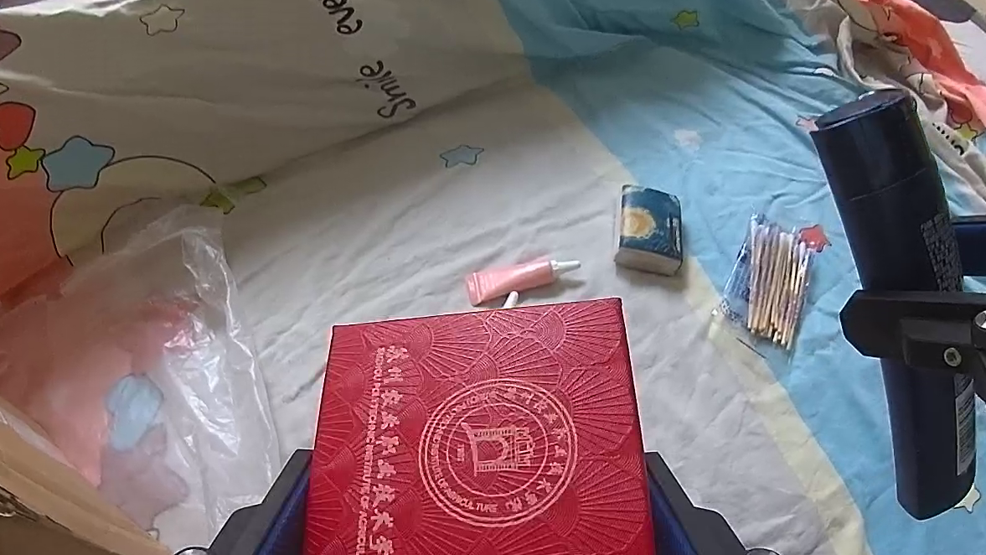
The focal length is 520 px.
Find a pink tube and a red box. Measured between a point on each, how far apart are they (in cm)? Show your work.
Pink tube: at (518, 281), depth ≈ 33.0 cm
Red box: at (480, 474), depth ≈ 9.5 cm
Difference in the image plane ≈ 6.2 cm
Depth difference = 33.0 − 9.5 = 23.5 cm
Total distance = √(difference in the image plane² + depth difference²) = √(6.2² + 23.5²) = 24.3 cm
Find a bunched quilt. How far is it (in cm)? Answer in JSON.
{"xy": [203, 29], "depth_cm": 30.9}
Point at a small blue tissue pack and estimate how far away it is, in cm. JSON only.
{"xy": [652, 230], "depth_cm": 32.5}
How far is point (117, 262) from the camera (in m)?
0.34
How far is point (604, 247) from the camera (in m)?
0.35
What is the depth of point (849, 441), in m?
0.25
